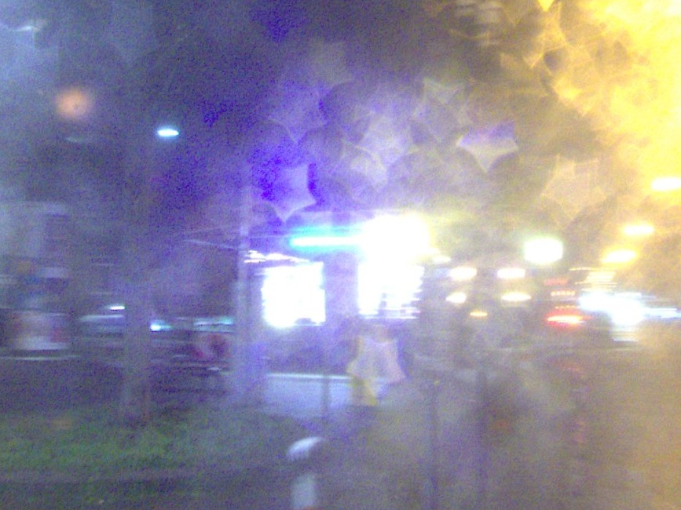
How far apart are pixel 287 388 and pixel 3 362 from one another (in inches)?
305

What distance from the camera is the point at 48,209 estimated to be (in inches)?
735

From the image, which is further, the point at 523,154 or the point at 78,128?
the point at 523,154

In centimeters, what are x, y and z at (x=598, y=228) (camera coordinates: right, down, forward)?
(2304, -220, 7267)

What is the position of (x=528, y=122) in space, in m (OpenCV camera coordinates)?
(8.21, -5.61, 35.45)

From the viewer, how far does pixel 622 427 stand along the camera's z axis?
9.60m

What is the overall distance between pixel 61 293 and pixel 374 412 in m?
11.8

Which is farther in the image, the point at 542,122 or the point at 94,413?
the point at 542,122

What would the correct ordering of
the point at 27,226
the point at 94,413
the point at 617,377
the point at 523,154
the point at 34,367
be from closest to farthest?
the point at 94,413
the point at 34,367
the point at 617,377
the point at 27,226
the point at 523,154

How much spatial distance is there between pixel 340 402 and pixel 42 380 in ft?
18.0

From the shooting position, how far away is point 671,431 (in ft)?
30.8

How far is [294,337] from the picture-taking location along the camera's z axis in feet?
50.3

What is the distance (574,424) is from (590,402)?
256cm

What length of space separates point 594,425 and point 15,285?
1421cm

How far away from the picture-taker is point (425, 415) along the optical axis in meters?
9.67

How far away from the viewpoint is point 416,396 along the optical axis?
11.3m

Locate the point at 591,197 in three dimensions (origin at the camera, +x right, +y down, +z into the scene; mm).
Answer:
(22848, -5019, 73783)

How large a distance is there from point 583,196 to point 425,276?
63664 millimetres

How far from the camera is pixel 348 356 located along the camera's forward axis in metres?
10.2

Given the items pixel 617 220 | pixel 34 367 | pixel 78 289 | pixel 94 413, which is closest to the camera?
pixel 94 413

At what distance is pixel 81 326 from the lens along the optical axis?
109 ft

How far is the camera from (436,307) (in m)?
14.0
